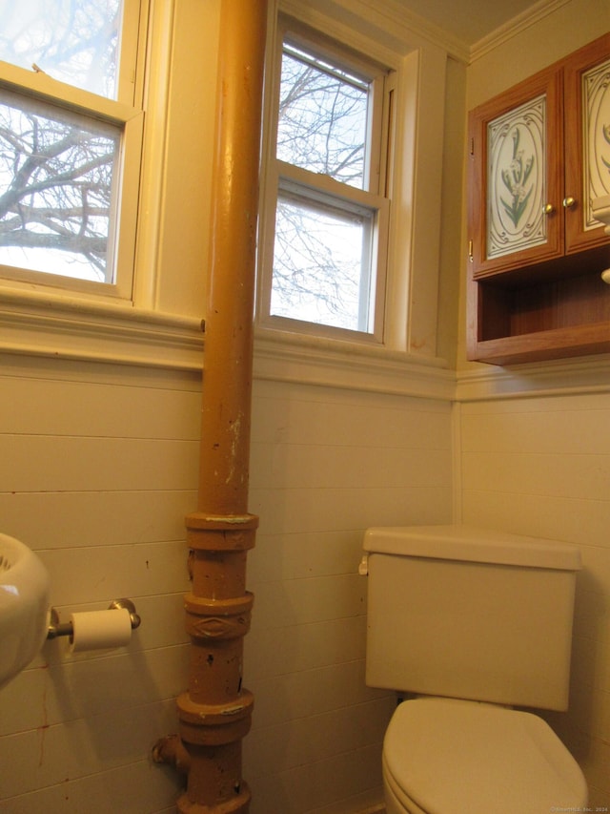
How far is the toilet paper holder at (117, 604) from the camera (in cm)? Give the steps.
Endpoints: (48, 628), (140, 616)
Actual span ≈ 18.4 cm
Span in pixels = √((140 − 48)² + (628 − 616)²) = 93 px
Focal length ≈ 550 px
Distance = focal length × actual span ÷ span in pixels = 550 × 18.4 ÷ 93 = 108.8 cm
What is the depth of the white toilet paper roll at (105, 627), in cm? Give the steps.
Endpoints: (73, 632), (131, 626)
Actual span ≈ 11.3 cm
Span in pixels = √((131 − 73)² + (632 − 626)²) = 58 px
Distance = focal length × actual span ÷ span in pixels = 550 × 11.3 ÷ 58 = 107.2 cm
